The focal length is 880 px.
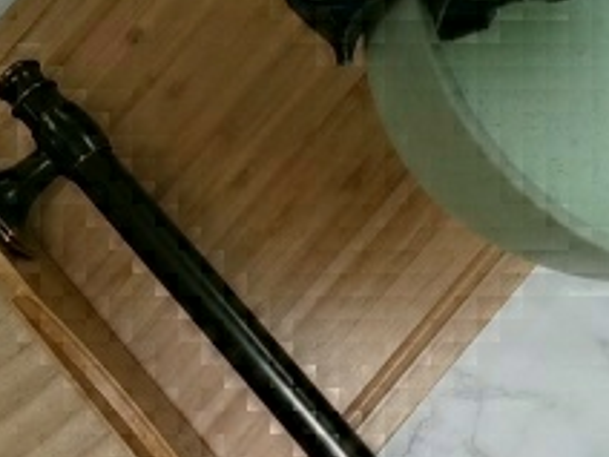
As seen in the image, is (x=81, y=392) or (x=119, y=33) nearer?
(x=81, y=392)

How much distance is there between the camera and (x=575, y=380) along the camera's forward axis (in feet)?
1.581

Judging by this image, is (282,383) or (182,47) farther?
(182,47)

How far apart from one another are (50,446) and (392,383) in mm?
176

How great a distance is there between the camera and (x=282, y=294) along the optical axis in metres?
0.460

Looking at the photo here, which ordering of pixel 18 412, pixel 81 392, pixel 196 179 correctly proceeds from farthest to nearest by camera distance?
pixel 196 179 → pixel 18 412 → pixel 81 392

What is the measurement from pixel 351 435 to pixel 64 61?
0.820ft

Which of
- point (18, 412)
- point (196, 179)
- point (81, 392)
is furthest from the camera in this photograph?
point (196, 179)

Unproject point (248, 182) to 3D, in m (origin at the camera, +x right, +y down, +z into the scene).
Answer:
(-0.029, -0.024, 0.465)

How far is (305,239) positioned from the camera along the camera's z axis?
0.464m

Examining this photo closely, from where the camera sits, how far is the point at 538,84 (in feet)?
0.662

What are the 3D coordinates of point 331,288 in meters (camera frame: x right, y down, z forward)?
(0.014, 0.031, 0.462)

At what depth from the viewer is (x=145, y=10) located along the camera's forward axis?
0.474 metres

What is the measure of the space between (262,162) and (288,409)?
0.144m

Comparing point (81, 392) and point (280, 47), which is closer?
point (81, 392)

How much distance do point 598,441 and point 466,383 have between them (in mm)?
72

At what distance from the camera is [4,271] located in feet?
1.144

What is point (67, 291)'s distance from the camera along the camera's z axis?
415 mm

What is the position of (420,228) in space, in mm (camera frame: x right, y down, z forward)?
(59, 0, 467)

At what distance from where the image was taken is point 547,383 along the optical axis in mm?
481

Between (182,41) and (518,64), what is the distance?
300 mm

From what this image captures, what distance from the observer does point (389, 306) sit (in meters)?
0.464

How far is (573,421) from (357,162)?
17.4 centimetres
